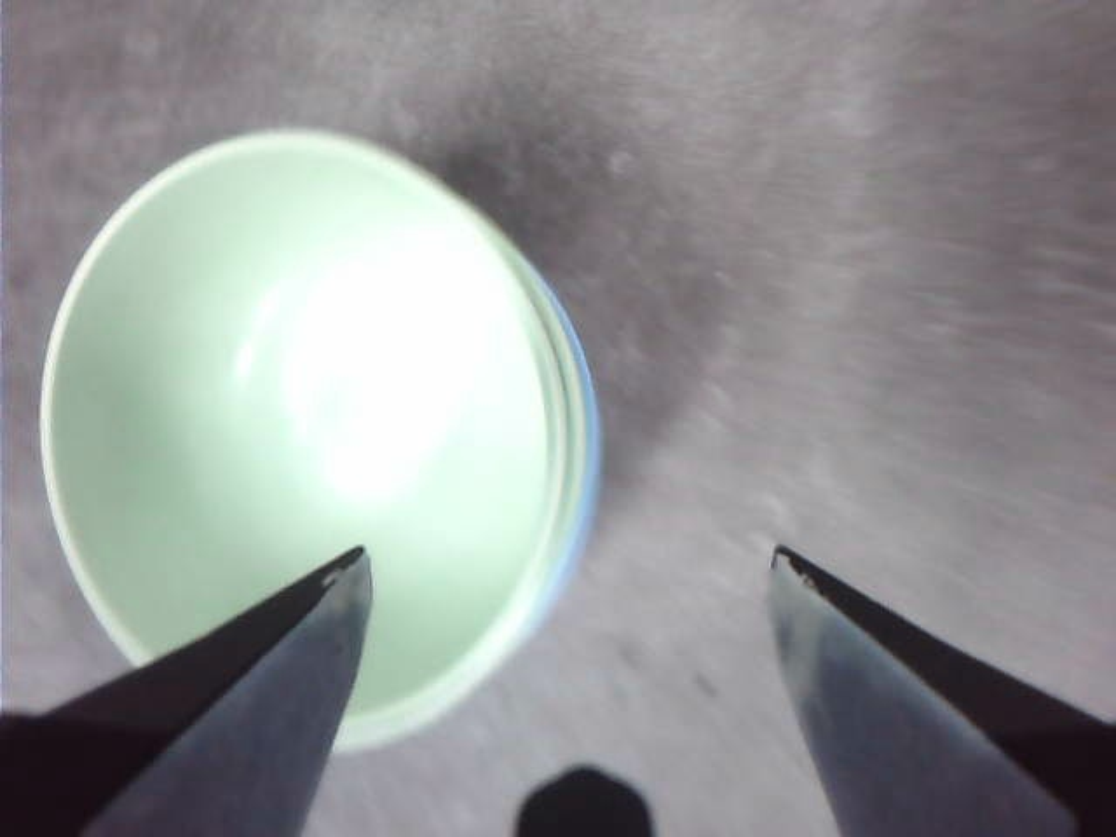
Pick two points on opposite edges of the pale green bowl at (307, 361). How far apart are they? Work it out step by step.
Real span ≈ 14.2 cm
Edges: (56, 322), (581, 540)
Span in the image = √((581 − 56)² + (540 − 322)²) = 568 px
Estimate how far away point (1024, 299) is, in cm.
23.1
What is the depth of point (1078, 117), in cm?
23.2
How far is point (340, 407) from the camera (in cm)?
24.6
